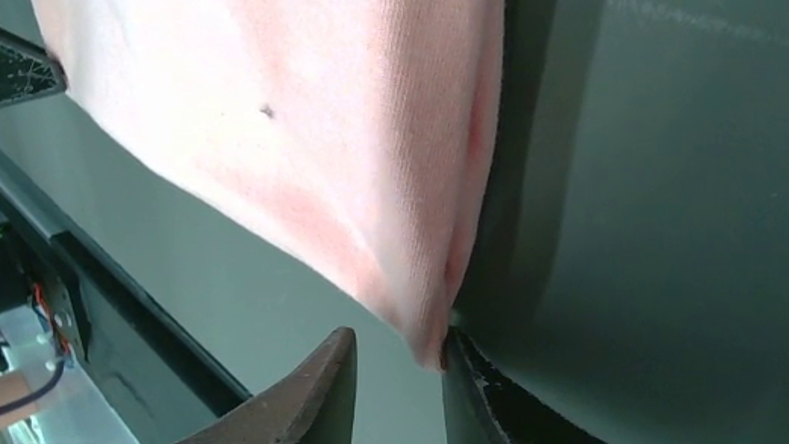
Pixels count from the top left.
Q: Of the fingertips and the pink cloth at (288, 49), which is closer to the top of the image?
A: The pink cloth at (288, 49)
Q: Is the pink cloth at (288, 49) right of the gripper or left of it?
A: Left
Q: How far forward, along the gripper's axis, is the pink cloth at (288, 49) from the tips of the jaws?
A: Roughly 4.2 centimetres
